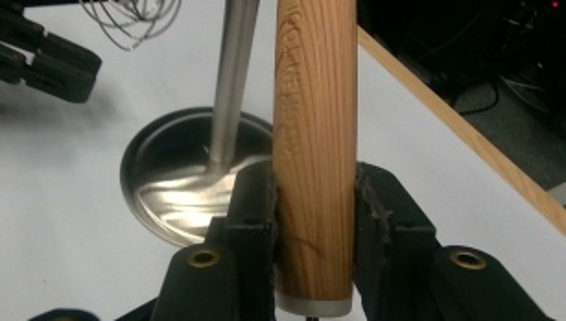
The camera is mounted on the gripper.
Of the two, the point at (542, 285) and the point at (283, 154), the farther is the point at (542, 285).
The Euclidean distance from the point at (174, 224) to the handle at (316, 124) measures 0.203 m.
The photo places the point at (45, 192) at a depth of 0.272 m.
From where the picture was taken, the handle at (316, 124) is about 0.095 m away.
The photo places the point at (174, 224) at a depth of 0.273 m.
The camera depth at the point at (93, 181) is 0.287 m.
